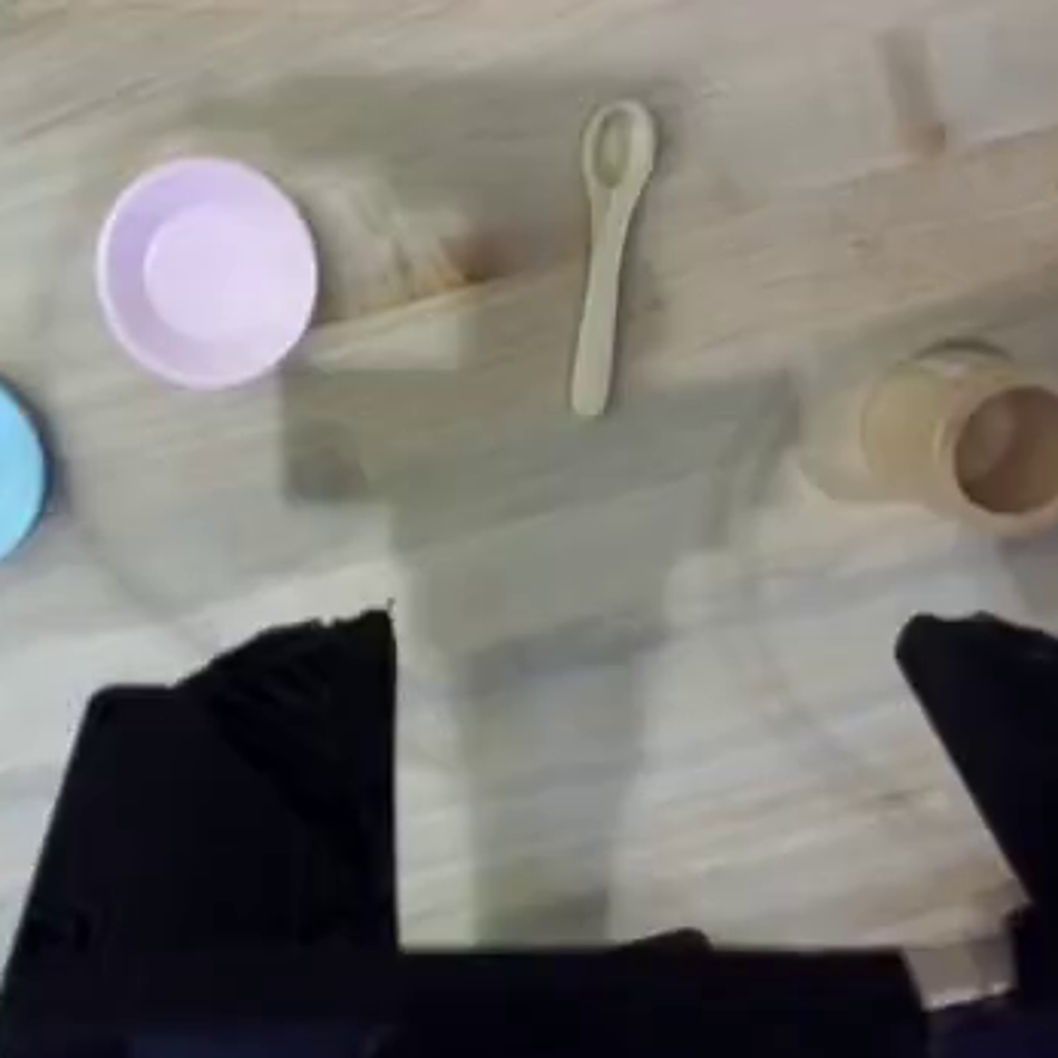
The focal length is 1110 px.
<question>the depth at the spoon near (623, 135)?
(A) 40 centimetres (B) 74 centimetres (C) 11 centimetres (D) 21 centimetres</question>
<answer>(A) 40 centimetres</answer>
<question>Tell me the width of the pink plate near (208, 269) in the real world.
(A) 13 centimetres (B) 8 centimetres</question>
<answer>(B) 8 centimetres</answer>
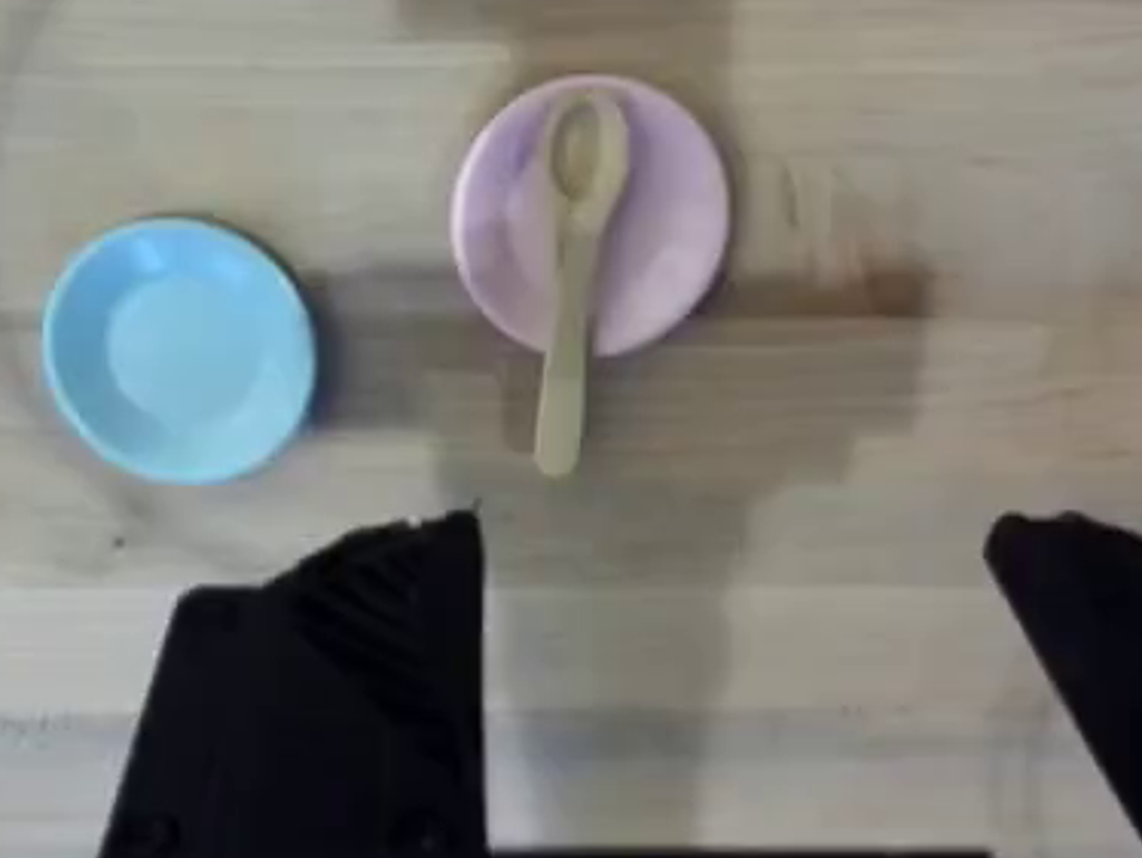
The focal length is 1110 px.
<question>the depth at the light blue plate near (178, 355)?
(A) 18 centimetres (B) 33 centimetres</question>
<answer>(B) 33 centimetres</answer>
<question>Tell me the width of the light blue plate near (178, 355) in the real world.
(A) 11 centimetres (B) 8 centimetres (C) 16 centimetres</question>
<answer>(B) 8 centimetres</answer>
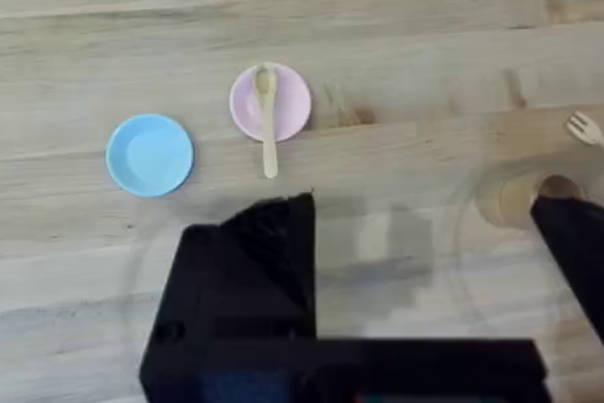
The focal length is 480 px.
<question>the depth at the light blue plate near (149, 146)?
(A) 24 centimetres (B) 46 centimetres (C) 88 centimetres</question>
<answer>(B) 46 centimetres</answer>
